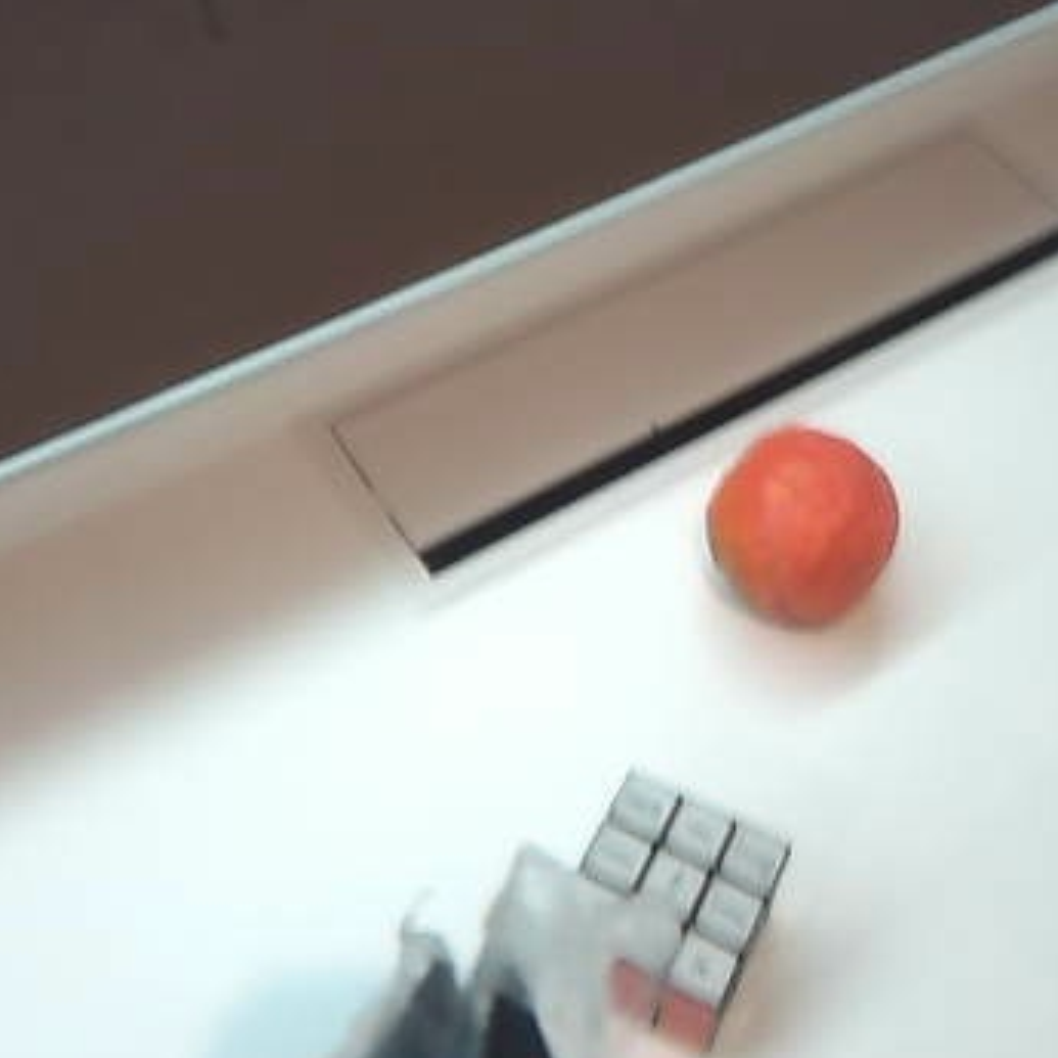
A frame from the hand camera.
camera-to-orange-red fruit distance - 20 inches
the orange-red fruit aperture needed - 3 inches
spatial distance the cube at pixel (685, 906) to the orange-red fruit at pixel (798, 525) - 6 inches
